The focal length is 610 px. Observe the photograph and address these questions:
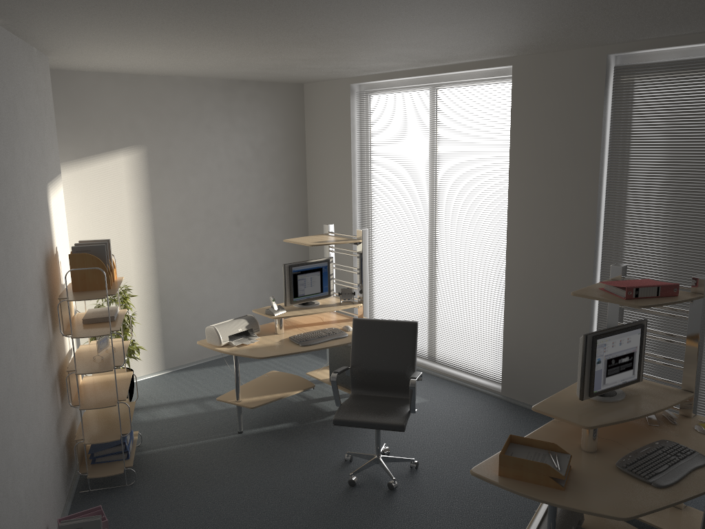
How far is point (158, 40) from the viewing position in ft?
12.7

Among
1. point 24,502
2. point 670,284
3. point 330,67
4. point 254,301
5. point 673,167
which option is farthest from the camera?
point 254,301

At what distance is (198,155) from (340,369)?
10.2 ft

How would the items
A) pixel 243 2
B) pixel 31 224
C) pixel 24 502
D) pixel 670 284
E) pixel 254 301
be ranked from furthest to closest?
1. pixel 254 301
2. pixel 31 224
3. pixel 670 284
4. pixel 24 502
5. pixel 243 2

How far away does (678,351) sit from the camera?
4451mm

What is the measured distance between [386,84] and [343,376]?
2999 mm

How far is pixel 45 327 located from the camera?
3851 millimetres

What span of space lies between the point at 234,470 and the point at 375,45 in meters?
3.20

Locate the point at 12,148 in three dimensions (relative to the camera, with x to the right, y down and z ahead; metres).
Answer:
(-1.89, -0.64, 3.39)

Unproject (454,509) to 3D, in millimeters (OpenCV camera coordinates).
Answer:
(656, 1582, 3945)

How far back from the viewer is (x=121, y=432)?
13.8ft

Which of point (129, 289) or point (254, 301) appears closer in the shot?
point (129, 289)

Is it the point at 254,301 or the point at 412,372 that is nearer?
the point at 412,372

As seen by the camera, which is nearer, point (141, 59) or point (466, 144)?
point (141, 59)

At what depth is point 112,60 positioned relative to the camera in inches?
189

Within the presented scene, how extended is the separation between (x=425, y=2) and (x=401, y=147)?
10.6 feet

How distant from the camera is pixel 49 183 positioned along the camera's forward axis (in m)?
4.26

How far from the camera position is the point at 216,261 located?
661 cm

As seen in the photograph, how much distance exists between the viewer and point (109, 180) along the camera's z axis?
18.8ft

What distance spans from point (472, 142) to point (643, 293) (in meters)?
2.59

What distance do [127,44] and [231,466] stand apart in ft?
9.98

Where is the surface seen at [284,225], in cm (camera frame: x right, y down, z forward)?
(-79, -46, 716)

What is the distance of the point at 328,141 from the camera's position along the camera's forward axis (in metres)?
6.88
